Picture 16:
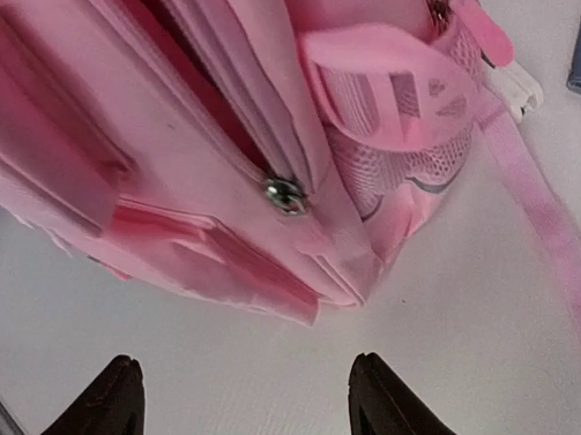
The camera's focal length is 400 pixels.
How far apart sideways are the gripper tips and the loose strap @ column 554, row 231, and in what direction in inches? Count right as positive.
8.4
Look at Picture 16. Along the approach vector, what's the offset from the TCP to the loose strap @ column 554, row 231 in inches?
4.7
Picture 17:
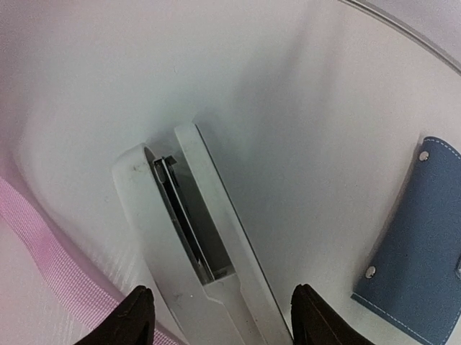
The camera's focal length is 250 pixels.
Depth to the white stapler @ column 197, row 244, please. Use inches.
4.0
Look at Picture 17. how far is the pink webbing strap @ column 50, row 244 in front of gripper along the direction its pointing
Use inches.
0.8
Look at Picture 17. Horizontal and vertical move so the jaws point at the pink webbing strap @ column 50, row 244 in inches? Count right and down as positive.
(-3.9, -0.1)
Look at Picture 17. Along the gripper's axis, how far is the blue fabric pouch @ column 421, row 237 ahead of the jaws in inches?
0.4
